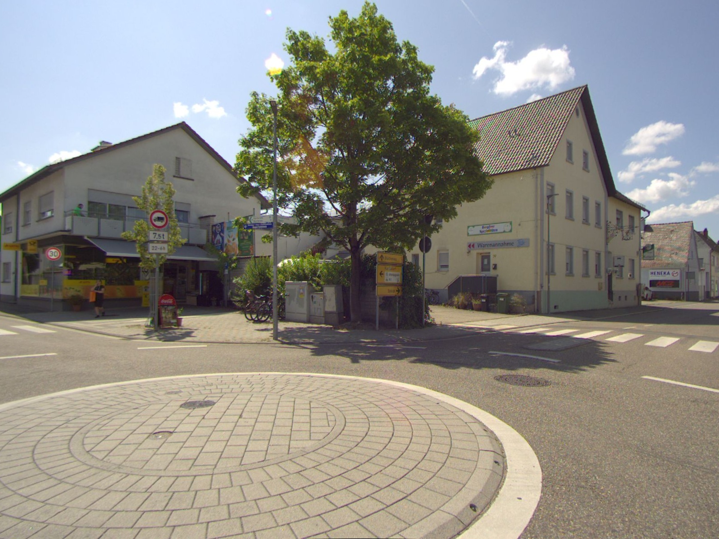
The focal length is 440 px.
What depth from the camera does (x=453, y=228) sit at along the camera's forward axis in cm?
2839

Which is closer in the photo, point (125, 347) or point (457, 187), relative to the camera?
point (125, 347)

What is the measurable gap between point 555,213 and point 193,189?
21.8m

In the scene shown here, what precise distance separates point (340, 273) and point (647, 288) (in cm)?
5125

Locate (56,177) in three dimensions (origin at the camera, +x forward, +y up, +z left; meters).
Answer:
(22.22, 4.40, 15.05)

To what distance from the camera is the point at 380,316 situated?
52.7ft

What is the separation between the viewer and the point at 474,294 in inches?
1009

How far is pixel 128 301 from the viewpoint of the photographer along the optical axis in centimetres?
2402

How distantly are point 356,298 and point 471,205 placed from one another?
14705 millimetres

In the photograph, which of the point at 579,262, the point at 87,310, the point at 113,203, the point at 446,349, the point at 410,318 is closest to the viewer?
the point at 446,349

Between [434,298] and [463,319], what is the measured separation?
405 inches

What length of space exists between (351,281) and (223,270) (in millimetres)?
10254

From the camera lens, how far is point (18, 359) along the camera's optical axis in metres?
8.04

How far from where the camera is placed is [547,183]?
85.1 feet

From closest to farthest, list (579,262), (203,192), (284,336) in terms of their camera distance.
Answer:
(284,336) → (203,192) → (579,262)

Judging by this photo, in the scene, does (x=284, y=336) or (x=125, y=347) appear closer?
(x=125, y=347)

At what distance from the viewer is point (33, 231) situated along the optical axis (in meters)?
25.0

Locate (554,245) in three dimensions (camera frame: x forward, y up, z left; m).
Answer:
(26.15, 1.40, -11.58)

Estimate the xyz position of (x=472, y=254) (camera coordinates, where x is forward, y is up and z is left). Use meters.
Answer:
(27.35, 0.93, -7.05)

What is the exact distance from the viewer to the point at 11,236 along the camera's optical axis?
29.5 metres

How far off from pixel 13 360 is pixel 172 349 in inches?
108

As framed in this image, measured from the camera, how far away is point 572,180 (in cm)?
2818

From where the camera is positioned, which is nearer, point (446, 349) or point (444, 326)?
point (446, 349)
